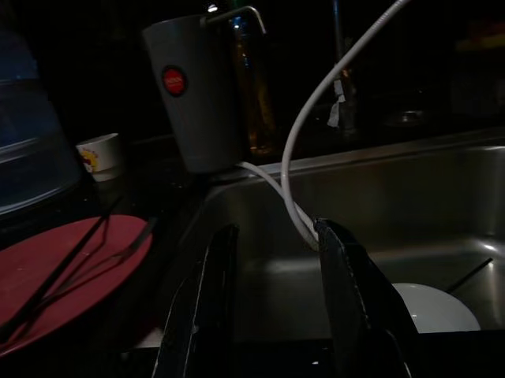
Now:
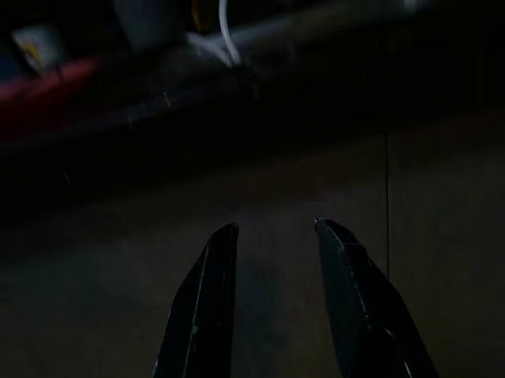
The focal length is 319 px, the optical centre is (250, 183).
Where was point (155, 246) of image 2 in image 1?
out of view
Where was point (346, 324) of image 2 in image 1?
on the gripper
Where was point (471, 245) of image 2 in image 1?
out of view
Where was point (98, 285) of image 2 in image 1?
out of view
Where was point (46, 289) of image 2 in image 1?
out of view
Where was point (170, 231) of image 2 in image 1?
out of view
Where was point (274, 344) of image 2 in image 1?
out of view
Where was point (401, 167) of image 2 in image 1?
out of view
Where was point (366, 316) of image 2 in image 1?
on the gripper
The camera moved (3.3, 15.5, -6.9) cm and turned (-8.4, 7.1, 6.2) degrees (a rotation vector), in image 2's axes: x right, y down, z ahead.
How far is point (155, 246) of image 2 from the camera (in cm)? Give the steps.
Same point in image 1: out of view, so can't triangulate
Estimated depth ≈ 28.5 cm
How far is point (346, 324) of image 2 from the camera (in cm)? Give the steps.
Same point in image 1: it moves with the camera, so can't triangulate
Estimated depth ≈ 7.8 cm
